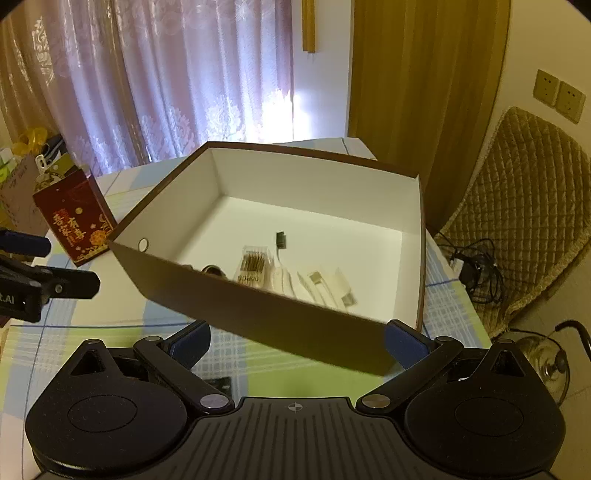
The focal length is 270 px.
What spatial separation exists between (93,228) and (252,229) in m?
0.278

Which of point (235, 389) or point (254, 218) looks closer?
point (235, 389)

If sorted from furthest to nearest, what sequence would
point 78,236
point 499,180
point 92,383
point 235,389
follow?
point 499,180 > point 78,236 > point 235,389 > point 92,383

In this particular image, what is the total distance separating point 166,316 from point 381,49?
0.693 m

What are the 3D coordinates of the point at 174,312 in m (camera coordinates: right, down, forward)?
(-0.162, 0.077, 0.343)

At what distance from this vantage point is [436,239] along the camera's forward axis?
0.885 meters

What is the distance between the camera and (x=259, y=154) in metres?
0.408

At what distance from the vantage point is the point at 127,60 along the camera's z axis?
918mm

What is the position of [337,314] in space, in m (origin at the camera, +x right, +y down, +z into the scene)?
(0.032, 0.045, 0.207)

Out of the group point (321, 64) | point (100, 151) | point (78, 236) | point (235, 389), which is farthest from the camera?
point (100, 151)

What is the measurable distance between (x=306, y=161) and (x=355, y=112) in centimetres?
33.8

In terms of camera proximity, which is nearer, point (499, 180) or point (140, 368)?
point (140, 368)

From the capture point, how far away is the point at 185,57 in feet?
3.407

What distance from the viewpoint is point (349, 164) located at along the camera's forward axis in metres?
0.372

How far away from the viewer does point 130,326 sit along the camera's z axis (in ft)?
1.073

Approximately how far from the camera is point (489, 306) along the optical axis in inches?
26.13

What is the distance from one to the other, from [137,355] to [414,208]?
354 millimetres

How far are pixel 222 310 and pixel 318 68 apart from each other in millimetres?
860

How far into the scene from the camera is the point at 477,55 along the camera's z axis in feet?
1.599

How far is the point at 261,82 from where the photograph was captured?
48.01 inches

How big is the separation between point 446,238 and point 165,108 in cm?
145.7

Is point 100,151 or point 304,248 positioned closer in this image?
point 304,248

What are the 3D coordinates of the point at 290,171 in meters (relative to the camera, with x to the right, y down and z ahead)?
(-0.007, -0.130, 0.413)
